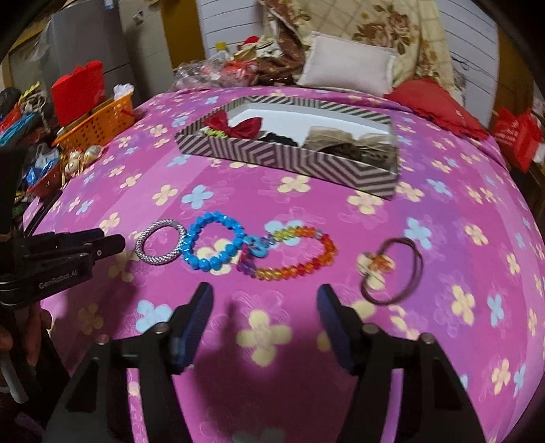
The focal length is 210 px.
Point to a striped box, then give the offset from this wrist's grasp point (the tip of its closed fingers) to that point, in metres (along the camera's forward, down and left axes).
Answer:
(290, 157), offset (0.101, -0.125, -0.030)

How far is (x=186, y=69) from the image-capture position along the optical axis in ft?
2.371

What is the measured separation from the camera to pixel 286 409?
98mm

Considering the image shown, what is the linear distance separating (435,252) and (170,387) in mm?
231

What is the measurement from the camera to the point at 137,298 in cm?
15.9

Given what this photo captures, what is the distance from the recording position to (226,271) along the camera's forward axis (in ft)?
0.560

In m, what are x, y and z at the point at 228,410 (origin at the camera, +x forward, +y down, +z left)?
(0.099, 0.117, 0.023)

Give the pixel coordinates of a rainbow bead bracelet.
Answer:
(293, 252)

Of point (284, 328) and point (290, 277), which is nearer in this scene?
point (284, 328)

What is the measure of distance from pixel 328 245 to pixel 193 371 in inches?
5.77

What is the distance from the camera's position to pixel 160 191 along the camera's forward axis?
0.844ft

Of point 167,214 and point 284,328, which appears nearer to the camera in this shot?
point 284,328

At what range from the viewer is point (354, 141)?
0.711 feet

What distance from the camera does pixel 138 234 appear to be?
0.210 metres

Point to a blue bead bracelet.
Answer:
(215,240)

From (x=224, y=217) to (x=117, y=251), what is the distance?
4.48 inches

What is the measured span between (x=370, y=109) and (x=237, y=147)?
42.0 centimetres

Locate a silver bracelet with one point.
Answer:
(160, 244)

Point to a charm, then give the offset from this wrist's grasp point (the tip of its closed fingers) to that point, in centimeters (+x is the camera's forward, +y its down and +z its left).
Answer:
(378, 263), offset (2.4, -1.1, -9.4)

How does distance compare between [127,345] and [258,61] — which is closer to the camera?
[127,345]

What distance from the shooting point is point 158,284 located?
0.548 ft

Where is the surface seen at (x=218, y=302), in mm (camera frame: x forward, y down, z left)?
(153, 54, 35)
